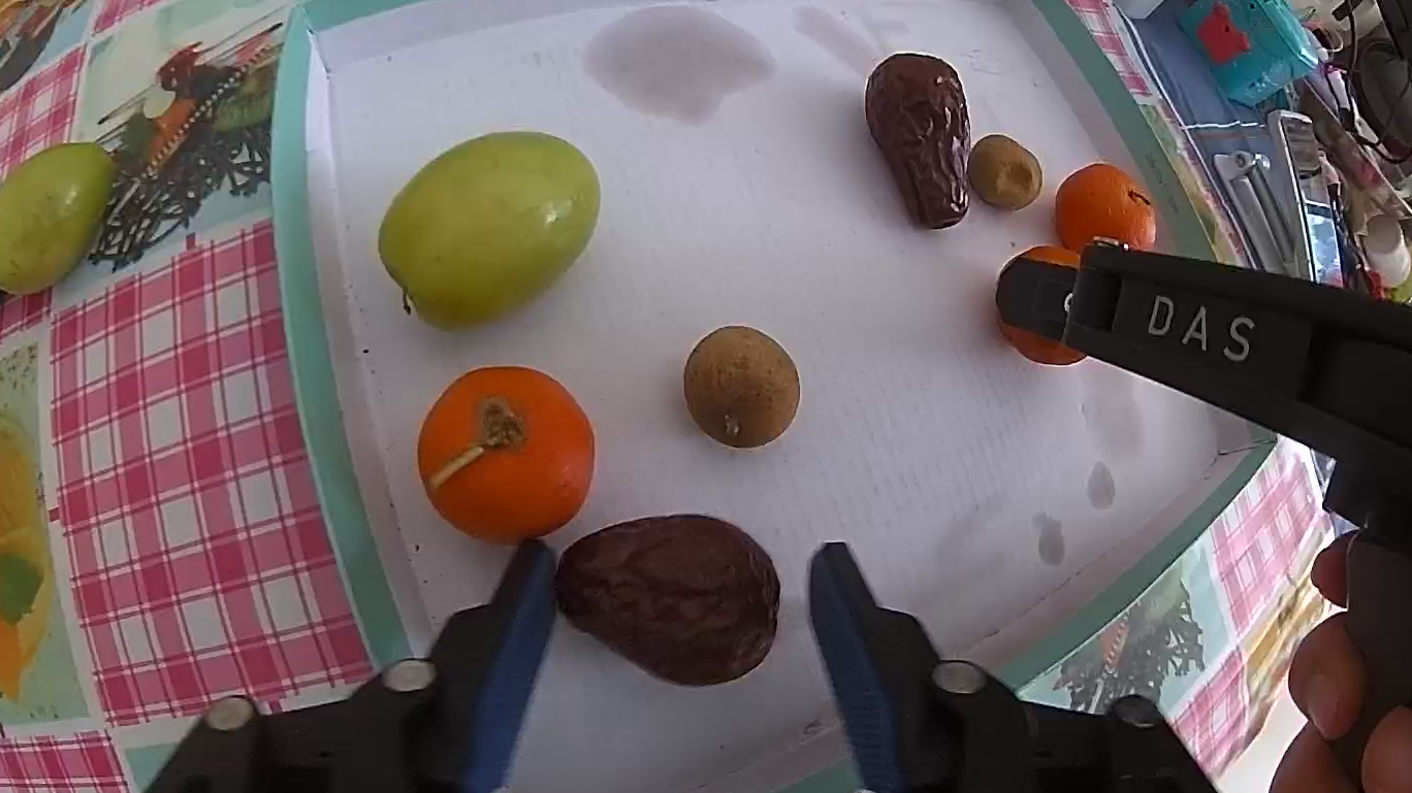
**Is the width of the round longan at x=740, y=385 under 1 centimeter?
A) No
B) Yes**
A)

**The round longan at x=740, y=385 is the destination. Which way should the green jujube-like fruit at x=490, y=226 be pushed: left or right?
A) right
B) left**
A)

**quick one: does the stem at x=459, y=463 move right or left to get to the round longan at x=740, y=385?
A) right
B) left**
A)

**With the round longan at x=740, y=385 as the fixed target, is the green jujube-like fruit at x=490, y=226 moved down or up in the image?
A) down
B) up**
A)

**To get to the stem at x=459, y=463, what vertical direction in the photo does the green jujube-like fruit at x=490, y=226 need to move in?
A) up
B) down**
B)

